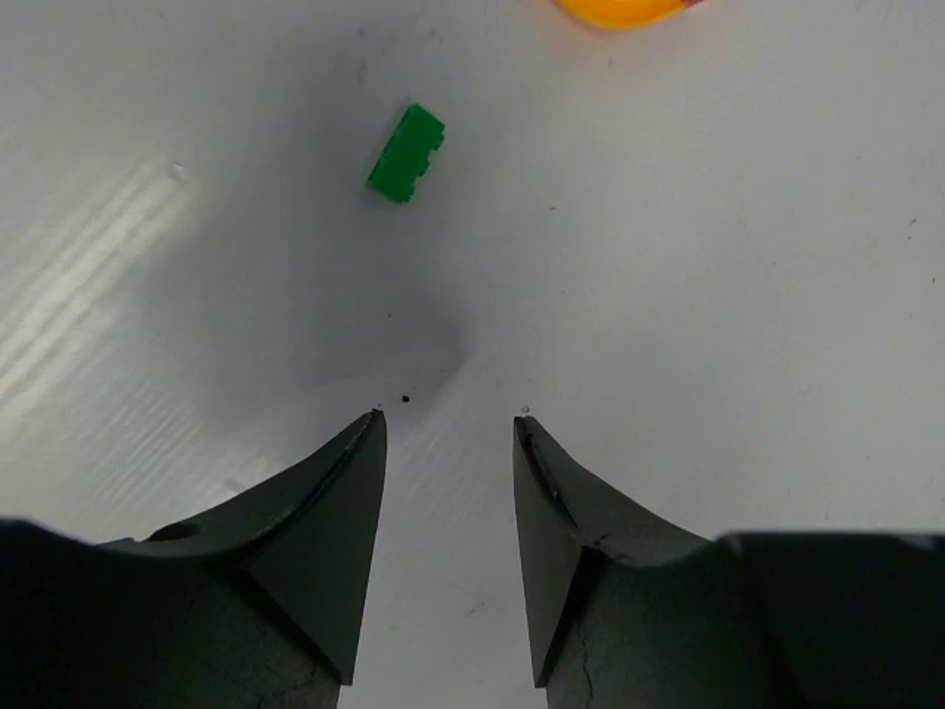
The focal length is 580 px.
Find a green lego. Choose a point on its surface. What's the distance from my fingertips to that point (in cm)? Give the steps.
Where the fingertips would meet: pixel (447, 427), depth ≈ 14.9 cm
Green lego: pixel (415, 141), depth ≈ 14.9 cm
Ahead = object depth - fingertip depth = 14.9 - 14.9 = 0.0 cm
Right of the fingertips ≈ -0.8 cm
Down from the fingertips ≈ -7.4 cm
Distance = √(ahead² + right² + down²) = √(0.0² + (-0.8)² + (-7.4)²) = 7.4 cm
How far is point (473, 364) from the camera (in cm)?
17.8
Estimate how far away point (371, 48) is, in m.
0.14
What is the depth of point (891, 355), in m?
0.25
